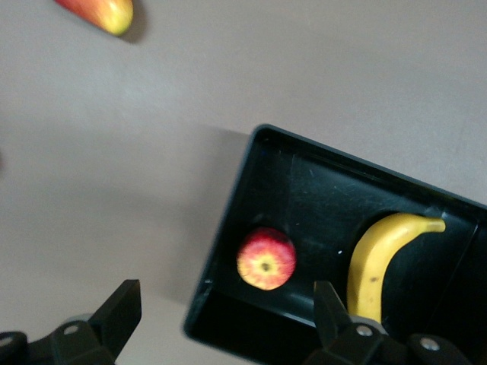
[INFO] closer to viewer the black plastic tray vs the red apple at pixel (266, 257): the red apple
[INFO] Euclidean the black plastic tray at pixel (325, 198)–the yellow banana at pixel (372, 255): 90mm
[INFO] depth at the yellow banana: 358mm
